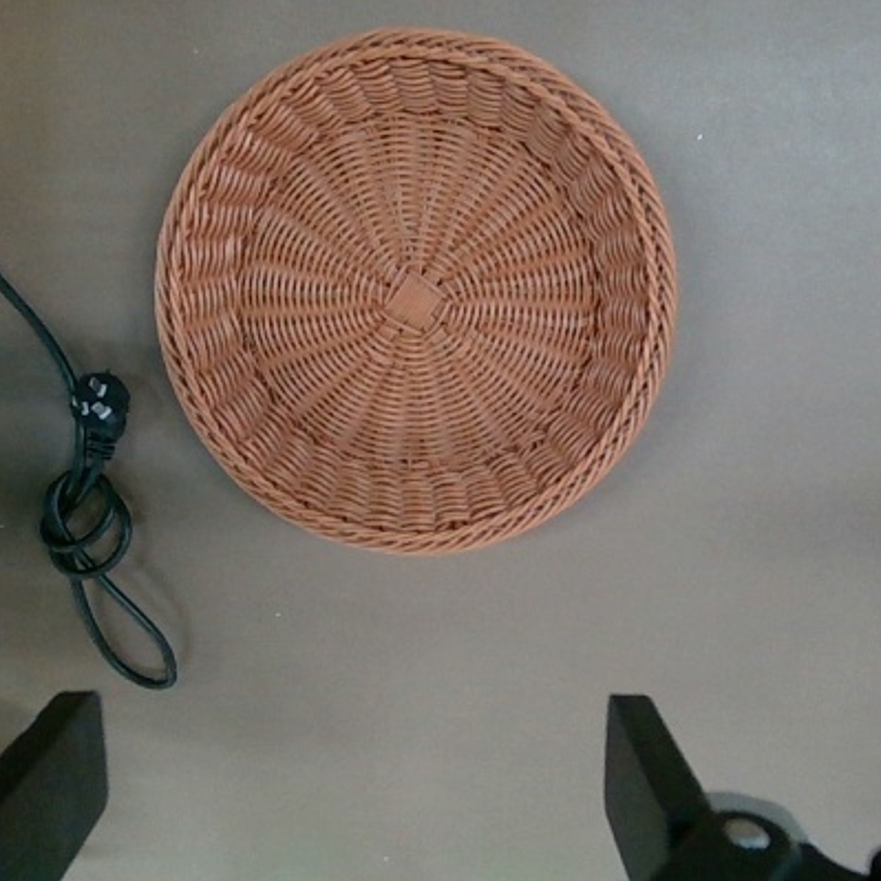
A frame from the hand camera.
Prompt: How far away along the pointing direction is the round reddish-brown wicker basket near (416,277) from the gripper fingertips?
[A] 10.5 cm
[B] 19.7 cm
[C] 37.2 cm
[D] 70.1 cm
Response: [C]

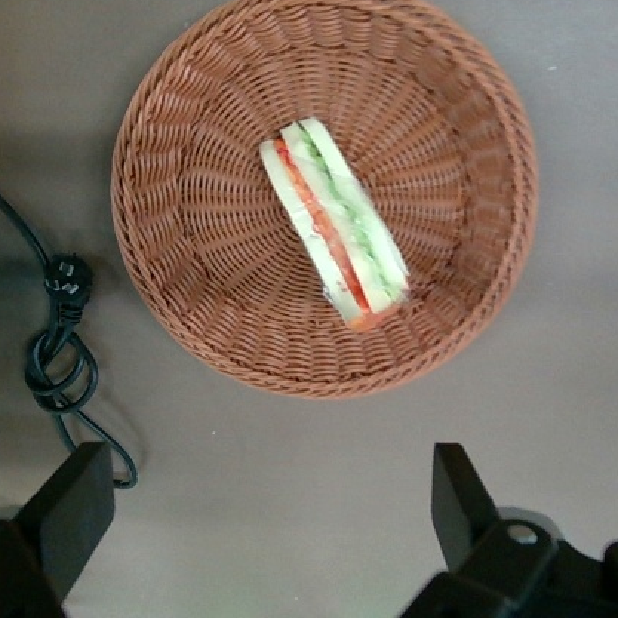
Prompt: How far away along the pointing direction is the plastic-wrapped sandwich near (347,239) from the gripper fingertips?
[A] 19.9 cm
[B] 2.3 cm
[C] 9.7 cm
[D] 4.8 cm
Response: [A]

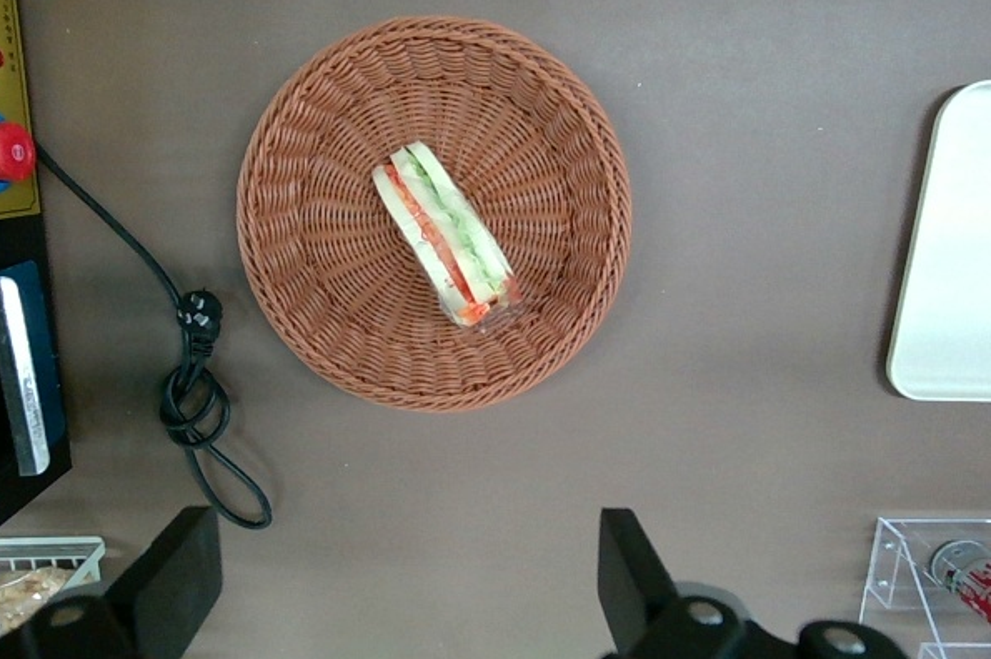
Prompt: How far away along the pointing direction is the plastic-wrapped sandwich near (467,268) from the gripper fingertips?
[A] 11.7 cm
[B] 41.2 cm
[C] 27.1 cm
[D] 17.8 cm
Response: [C]

